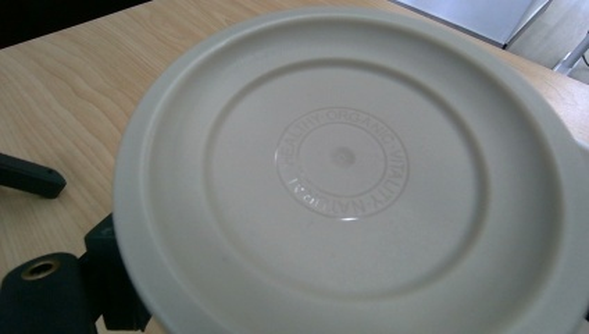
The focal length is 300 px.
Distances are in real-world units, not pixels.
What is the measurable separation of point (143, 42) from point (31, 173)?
0.671ft

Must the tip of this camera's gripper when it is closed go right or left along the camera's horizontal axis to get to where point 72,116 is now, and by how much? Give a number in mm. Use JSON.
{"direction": "left", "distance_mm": 203}

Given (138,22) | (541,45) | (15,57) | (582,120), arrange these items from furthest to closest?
(541,45), (138,22), (15,57), (582,120)

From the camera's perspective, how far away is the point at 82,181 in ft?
0.728

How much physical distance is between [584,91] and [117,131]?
18.01 inches

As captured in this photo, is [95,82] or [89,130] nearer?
[89,130]

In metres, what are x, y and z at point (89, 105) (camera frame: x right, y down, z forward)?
(-0.185, -0.056, 0.272)

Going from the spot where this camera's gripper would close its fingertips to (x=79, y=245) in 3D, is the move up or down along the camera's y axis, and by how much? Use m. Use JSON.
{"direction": "down", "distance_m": 0.044}

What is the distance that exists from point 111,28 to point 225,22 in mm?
132

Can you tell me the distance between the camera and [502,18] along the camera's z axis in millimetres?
1292

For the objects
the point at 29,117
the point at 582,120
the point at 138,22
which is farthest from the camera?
the point at 138,22

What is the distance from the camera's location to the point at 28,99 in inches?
10.75

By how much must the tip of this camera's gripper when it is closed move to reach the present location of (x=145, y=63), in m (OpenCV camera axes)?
(-0.164, -0.114, 0.201)

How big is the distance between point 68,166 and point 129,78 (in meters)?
0.109

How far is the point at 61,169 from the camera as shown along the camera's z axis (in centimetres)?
22.8

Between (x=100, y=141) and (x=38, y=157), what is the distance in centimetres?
4.5

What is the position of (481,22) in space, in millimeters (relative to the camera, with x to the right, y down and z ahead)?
(815, -624, 1303)

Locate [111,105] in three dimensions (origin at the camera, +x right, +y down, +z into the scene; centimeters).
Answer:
(-16.5, -5.6, 27.3)

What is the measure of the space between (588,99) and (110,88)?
0.474 meters

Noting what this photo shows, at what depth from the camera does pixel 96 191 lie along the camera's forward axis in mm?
218

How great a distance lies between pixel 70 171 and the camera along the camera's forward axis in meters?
0.227

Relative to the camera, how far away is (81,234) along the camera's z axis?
0.648 ft

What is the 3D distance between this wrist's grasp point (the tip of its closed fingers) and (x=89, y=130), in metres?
0.232

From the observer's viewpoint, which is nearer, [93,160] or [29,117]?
[93,160]

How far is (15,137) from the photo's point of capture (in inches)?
9.70

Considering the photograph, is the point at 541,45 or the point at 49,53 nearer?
the point at 49,53

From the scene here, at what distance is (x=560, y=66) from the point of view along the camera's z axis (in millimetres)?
1370
